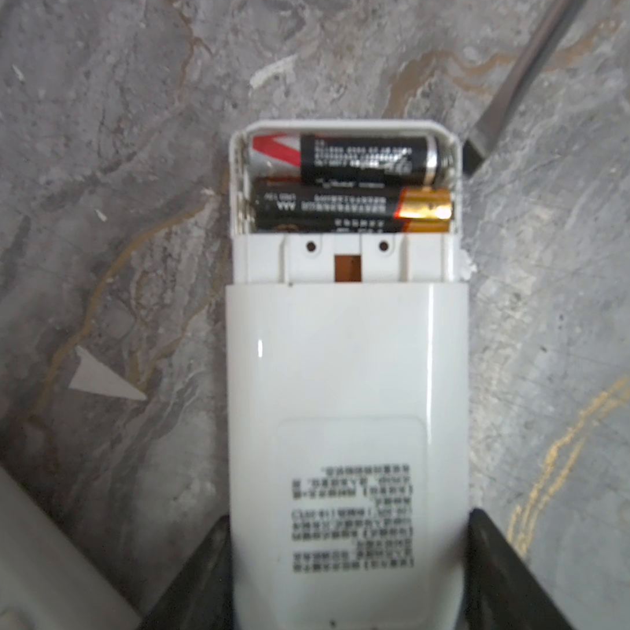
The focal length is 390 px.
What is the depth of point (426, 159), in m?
0.086
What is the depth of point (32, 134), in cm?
9.6
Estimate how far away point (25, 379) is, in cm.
9.6
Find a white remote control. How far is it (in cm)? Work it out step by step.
Position in the image: (347, 376)
Edges: (227, 385), (467, 383)
Span in pixels = √((467 - 227)² + (385 - 383)²) = 240 px
Real span ≈ 5.1 cm
Depth = focal length × real span / span in pixels = 390 × 5.1 / 240 = 8.3 cm
